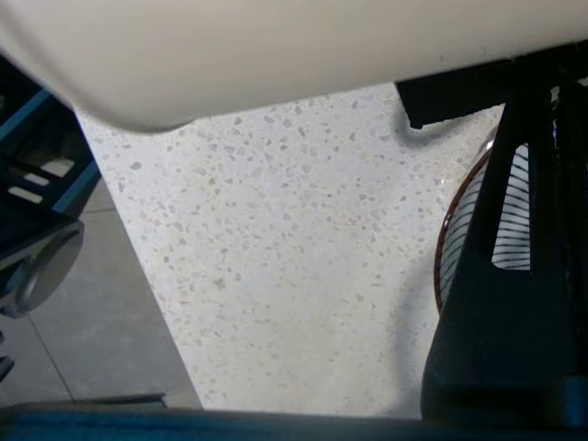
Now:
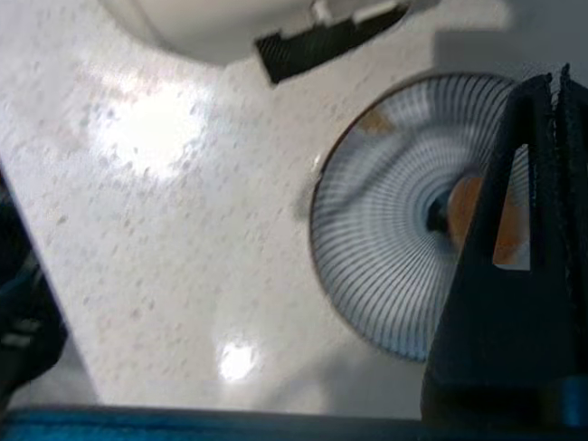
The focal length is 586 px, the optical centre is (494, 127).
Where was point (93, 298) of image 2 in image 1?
[174, 249]
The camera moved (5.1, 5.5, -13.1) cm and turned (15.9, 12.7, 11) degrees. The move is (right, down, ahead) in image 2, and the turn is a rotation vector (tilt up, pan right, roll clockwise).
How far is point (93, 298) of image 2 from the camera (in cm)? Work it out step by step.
Match in image 1: (174, 249)
Lens distortion: small
Without the rotation = (174, 249) rotated by (-15.9, -12.7, -11) degrees = (-25, 572)
Disparity in y = 572 - 298 = 274 px
Pixels from centre = 572 - 127 = 445 px
Depth = (focal length * move down - pixels from centre * move ahead) / disparity = (586 * 5.5 - 445 * (-13.1)) / 274 = (3223 - (-5829.5)) / 274 = 9052.5 / 274 = 33.0 cm
